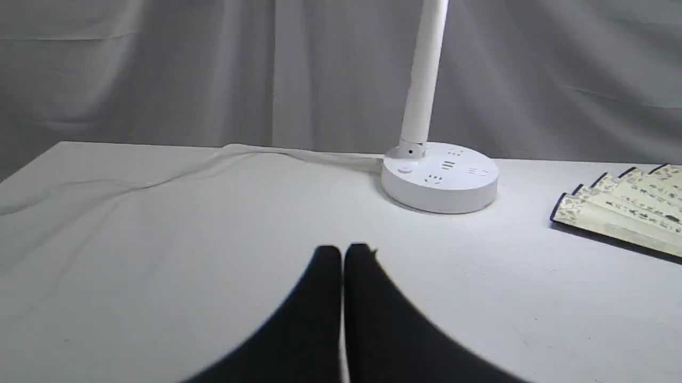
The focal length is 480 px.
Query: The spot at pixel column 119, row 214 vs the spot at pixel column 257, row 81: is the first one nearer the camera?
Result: Yes
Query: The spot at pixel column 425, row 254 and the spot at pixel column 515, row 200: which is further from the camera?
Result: The spot at pixel column 515, row 200 lies farther out.
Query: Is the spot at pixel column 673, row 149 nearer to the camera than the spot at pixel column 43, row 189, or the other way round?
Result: The spot at pixel column 43, row 189 is the nearer one.
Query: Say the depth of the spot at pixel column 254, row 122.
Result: I'd estimate 1.467 m.
